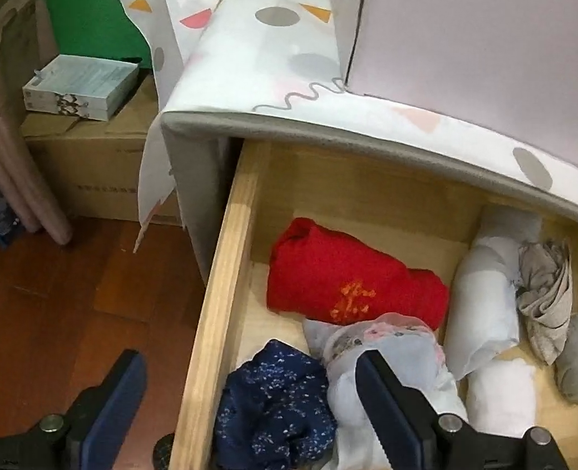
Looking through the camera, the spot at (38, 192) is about 43.1 centimetres away.
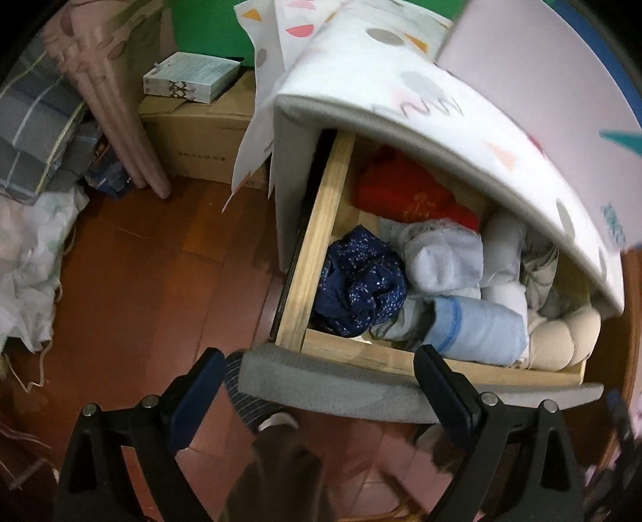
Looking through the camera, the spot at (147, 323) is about 46.2 centimetres away.
